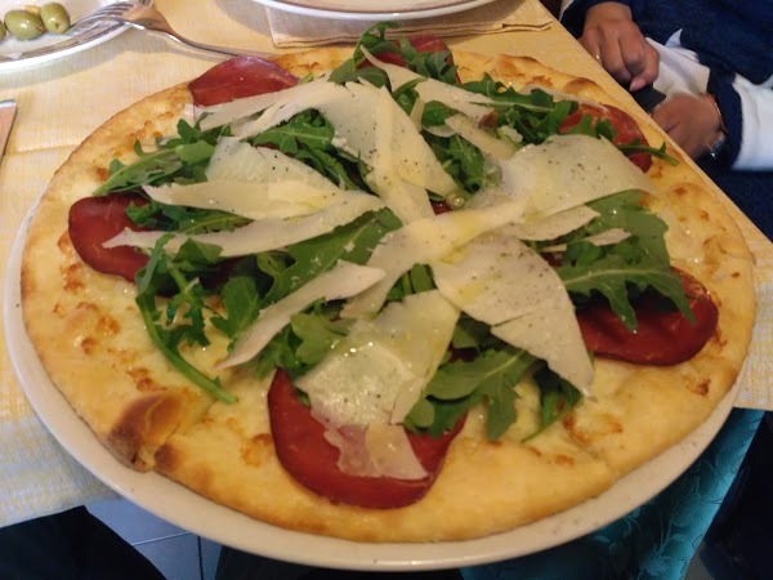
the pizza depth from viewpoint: 47.3 cm
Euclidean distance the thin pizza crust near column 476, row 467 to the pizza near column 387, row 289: 8.4 cm
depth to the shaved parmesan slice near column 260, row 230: 49.4 cm
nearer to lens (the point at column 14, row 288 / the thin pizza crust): the thin pizza crust
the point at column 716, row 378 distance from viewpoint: 47.5 cm
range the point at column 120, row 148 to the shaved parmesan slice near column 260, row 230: 13.1 cm
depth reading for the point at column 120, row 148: 58.4 cm
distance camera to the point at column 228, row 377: 47.5 cm
